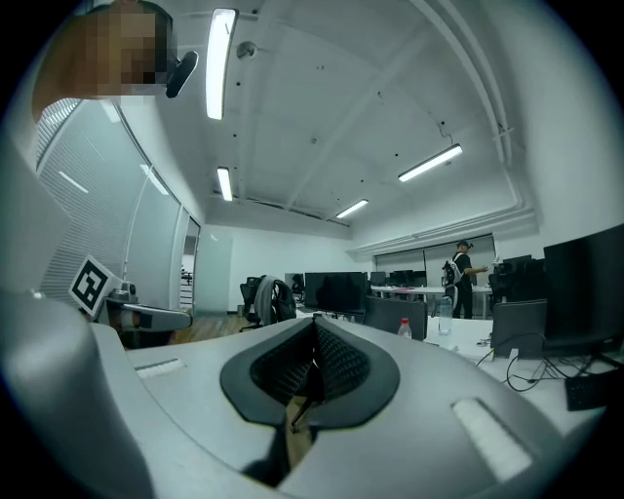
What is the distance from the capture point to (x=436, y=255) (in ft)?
10.33

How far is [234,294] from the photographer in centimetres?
367.6

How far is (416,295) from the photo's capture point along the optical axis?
11.420 feet

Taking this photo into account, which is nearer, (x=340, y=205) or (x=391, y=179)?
(x=391, y=179)

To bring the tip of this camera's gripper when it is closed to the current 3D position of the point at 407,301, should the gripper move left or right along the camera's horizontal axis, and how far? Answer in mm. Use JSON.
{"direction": "right", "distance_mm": 598}

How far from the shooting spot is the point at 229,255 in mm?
3824

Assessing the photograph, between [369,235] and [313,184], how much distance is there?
2.72 metres

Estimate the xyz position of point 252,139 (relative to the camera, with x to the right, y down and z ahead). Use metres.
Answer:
(-1.171, -2.033, 2.297)

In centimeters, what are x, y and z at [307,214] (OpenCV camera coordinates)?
(-23.2, -118.7, 532.1)

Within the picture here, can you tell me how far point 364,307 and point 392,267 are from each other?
397.6 cm

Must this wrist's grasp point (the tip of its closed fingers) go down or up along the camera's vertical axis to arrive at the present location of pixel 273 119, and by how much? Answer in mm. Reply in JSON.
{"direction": "up", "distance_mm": 2141}

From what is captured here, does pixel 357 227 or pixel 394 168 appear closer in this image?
pixel 394 168

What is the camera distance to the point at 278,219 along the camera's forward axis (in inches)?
187.26

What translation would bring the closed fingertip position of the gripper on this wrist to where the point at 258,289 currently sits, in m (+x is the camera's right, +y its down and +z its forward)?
(-0.389, 0.256, 0.893)

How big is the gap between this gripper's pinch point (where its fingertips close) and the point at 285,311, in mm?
775

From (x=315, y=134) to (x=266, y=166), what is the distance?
4.592 feet

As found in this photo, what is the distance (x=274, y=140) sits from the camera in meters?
2.35

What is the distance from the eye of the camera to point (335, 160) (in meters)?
2.84

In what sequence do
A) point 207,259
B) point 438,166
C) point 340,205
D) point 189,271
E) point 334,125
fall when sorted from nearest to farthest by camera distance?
1. point 334,125
2. point 438,166
3. point 189,271
4. point 207,259
5. point 340,205

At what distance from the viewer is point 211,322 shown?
300.9cm

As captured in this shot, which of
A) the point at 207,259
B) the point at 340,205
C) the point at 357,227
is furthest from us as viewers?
the point at 357,227

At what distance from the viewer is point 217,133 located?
81.88 inches

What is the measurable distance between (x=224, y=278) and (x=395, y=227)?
202.71 inches

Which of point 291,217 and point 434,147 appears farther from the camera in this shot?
point 291,217

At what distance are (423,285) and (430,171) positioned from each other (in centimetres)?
282.2

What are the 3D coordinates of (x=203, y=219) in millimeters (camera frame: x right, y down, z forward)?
(-3083, -763, 3498)

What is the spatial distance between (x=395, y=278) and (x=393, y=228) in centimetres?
151.5
